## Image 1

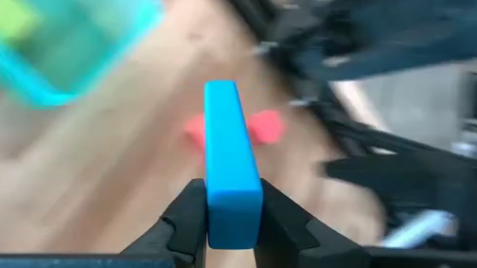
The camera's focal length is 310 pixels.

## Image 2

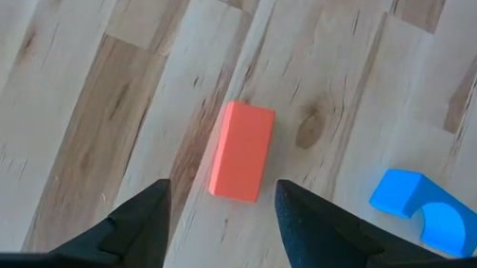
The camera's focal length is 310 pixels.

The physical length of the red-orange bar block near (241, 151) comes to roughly 0.059 m.
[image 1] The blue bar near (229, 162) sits 0.095 m from the camera.
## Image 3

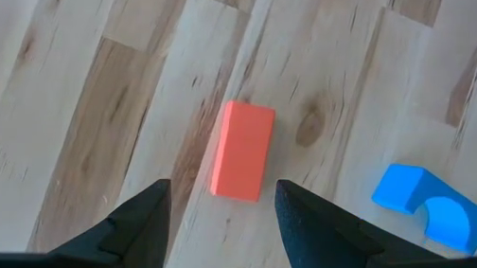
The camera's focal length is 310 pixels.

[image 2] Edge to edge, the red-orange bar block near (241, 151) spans 0.031 m.
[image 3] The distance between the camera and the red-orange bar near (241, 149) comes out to 0.191 m.
